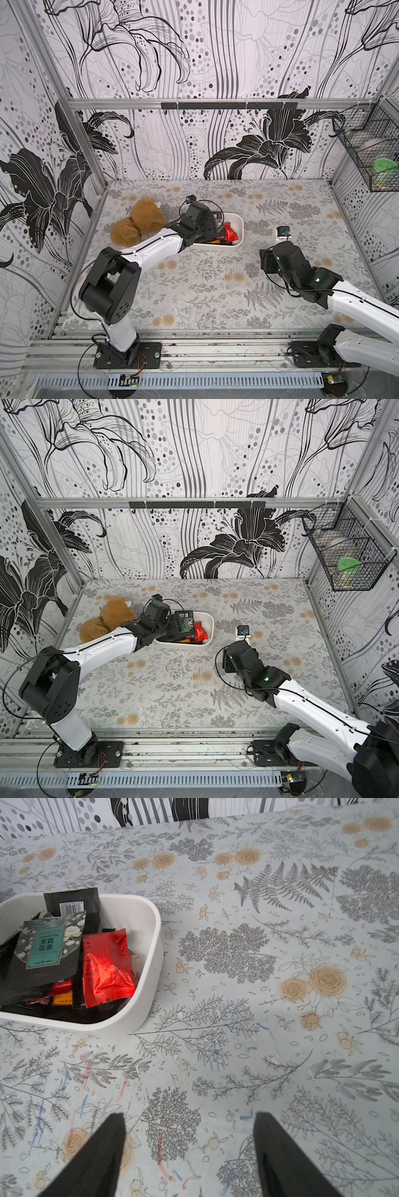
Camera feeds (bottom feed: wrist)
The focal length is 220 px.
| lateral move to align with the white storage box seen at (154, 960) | 40 mm left |
